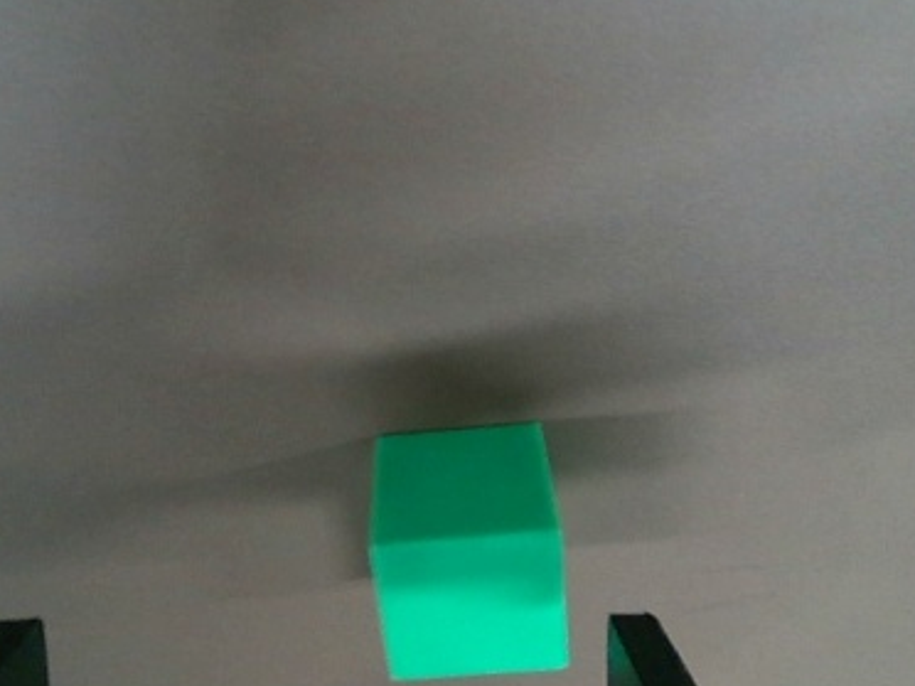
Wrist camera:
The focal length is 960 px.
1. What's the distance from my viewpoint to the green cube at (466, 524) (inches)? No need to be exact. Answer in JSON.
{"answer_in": 7}
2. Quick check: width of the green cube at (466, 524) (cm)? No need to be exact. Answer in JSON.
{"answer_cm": 4}
